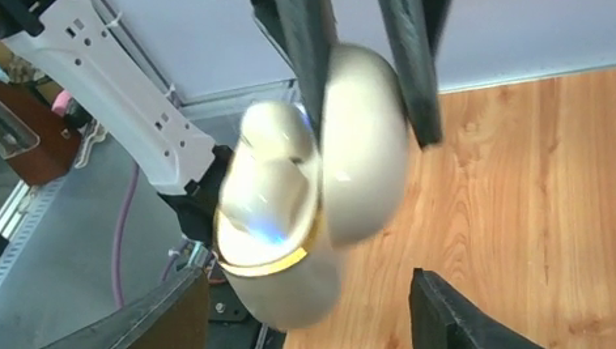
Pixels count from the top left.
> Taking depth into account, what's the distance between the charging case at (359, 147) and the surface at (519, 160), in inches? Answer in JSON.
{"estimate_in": 21.7}
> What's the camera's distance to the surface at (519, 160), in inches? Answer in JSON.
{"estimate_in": 23.6}
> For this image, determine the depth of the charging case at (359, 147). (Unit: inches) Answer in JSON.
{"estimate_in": 3.8}
